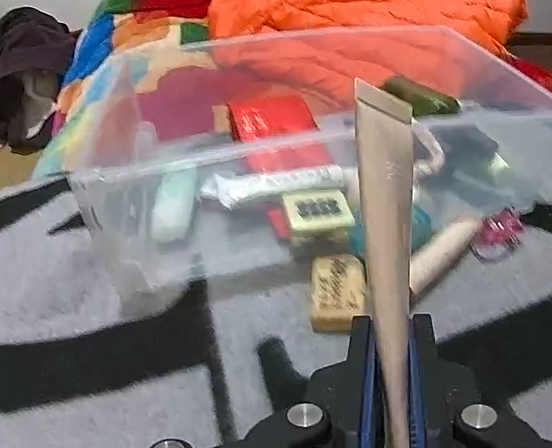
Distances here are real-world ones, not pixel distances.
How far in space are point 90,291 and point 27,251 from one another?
0.063m

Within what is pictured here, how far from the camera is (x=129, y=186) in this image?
0.601ft

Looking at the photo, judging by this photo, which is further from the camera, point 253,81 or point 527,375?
point 253,81

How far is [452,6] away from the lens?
0.568 metres

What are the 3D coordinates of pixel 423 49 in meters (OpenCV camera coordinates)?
(0.114, -0.143, 0.326)

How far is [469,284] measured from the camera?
20.9cm

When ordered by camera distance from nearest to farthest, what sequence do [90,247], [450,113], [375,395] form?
[375,395], [90,247], [450,113]

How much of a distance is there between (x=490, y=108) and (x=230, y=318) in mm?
225

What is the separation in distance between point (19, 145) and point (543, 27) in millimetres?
2442

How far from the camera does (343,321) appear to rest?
193 mm

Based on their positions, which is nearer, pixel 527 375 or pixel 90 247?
pixel 527 375

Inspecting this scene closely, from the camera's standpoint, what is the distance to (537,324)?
0.182 meters

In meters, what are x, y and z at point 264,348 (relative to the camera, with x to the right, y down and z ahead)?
(-0.007, 0.055, 0.194)

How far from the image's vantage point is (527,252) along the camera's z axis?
0.220 metres

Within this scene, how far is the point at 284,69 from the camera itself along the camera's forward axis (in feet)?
1.050

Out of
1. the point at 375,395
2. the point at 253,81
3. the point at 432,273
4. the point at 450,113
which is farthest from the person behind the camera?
the point at 253,81

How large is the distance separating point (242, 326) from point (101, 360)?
0.235ft

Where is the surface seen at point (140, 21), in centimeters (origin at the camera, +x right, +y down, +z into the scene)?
(-27.2, -36.3, 74.2)

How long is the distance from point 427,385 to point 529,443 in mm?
27

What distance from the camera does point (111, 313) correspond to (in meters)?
0.216

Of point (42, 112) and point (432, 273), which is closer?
point (432, 273)

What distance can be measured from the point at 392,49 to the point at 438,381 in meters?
0.299

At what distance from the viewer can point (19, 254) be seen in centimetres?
24.9
